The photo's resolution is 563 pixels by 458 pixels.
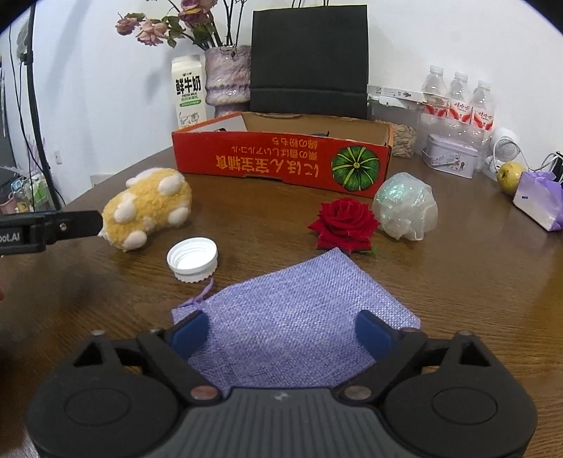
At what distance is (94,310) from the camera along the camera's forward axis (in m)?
0.167

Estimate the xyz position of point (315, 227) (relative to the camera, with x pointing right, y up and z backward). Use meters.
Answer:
(0.029, 0.023, -0.230)

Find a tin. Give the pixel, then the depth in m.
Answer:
(450, 160), 0.412 m

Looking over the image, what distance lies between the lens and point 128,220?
209mm

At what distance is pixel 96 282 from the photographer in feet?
0.633

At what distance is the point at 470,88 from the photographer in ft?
1.284

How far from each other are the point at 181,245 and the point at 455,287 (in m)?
0.233

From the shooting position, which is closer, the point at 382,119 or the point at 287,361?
the point at 287,361

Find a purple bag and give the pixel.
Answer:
(540, 201)

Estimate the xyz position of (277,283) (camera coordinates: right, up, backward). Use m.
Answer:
(-0.004, -0.021, -0.186)

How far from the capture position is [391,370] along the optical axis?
0.065 m

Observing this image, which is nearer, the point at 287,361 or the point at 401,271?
the point at 287,361

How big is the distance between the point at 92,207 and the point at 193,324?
34.5 centimetres

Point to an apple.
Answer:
[510, 173]

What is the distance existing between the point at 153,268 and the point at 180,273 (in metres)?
0.039

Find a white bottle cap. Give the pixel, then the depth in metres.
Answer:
[193, 259], 0.193 metres

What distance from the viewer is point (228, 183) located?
1.164 feet

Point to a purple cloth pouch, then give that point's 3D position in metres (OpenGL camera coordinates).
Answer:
[292,317], at (0.006, -0.039, -0.159)

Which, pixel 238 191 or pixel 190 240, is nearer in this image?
pixel 190 240

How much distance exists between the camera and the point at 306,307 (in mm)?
167

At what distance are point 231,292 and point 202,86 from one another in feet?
1.789

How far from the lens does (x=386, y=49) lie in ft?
1.407
